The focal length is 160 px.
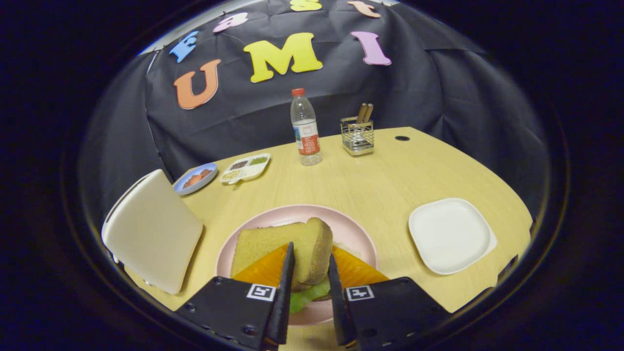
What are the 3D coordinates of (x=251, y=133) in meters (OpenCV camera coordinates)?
(-0.322, -0.254, 0.707)

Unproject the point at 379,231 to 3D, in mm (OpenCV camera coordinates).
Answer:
(94, 91, 210)

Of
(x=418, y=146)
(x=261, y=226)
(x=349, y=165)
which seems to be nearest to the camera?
(x=261, y=226)

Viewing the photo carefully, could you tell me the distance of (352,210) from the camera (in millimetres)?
260

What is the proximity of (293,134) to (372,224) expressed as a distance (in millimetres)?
645

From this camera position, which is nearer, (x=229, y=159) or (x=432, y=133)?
(x=229, y=159)

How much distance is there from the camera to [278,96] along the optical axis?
0.64 metres

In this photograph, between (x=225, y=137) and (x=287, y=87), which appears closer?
(x=287, y=87)

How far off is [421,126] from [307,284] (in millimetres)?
997

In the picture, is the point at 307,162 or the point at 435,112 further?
the point at 435,112

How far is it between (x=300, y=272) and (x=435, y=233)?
7.82 inches

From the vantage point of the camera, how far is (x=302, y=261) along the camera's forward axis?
106 millimetres

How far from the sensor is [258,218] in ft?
0.75

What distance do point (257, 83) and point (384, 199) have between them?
0.77m

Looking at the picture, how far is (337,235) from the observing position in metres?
0.20

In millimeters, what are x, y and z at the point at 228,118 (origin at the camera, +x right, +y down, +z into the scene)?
(-441, -345, 641)

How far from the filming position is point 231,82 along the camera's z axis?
54.7cm

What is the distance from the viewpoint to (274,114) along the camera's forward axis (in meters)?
0.68

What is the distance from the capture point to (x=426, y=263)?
127 mm

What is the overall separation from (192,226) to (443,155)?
0.66 m

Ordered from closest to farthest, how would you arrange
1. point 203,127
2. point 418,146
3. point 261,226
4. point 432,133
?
1. point 261,226
2. point 418,146
3. point 203,127
4. point 432,133

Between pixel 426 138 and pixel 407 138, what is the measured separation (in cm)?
9.3

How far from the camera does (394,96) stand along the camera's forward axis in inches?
25.61
